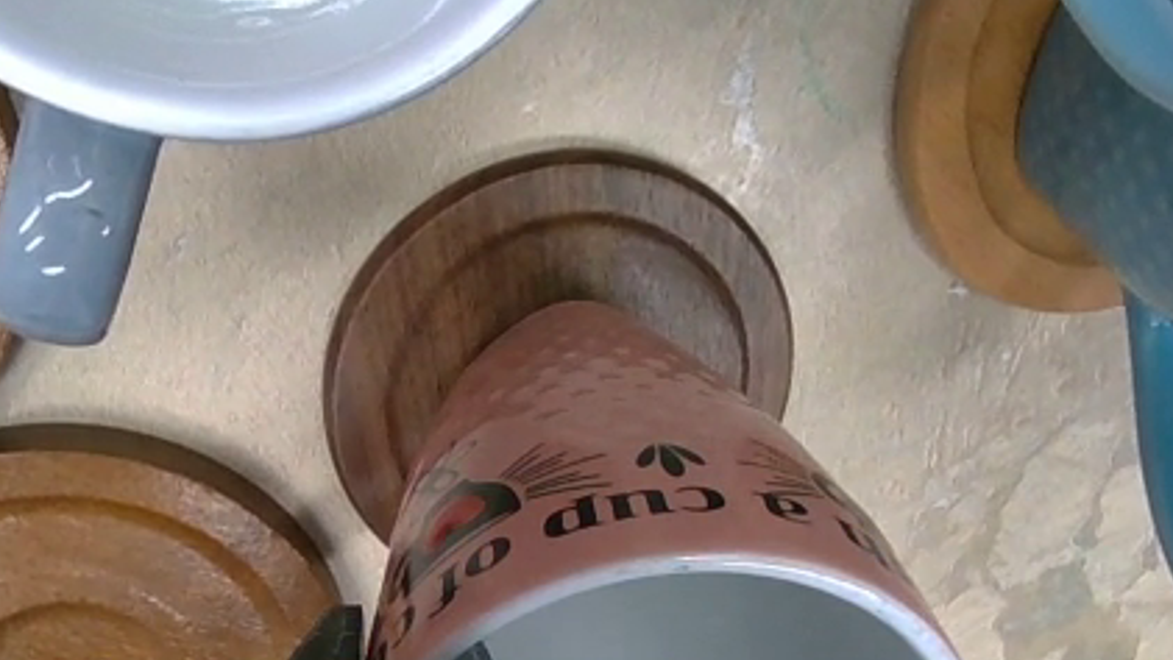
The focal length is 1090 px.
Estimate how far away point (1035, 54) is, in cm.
19.0
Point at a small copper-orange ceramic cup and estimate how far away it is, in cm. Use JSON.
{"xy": [678, 594], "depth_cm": 16.7}
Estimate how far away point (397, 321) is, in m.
0.190
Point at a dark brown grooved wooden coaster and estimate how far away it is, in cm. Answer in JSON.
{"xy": [34, 622], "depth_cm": 20.4}
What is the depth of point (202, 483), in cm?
19.5
